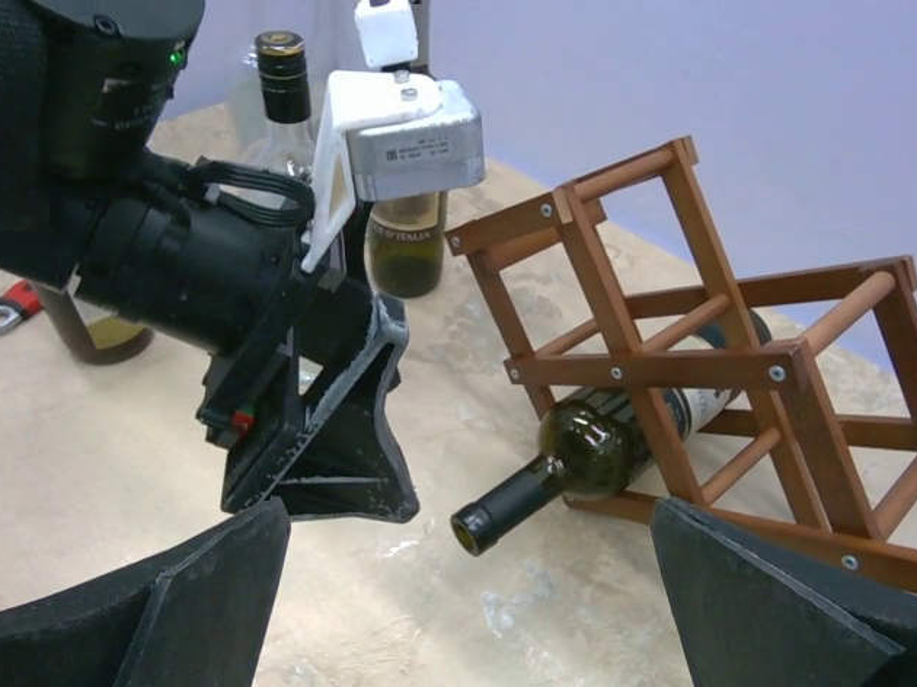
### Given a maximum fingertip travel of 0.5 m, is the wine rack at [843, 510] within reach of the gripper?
yes

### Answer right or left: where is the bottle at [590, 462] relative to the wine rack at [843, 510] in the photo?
left

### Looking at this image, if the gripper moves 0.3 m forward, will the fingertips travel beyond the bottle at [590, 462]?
yes

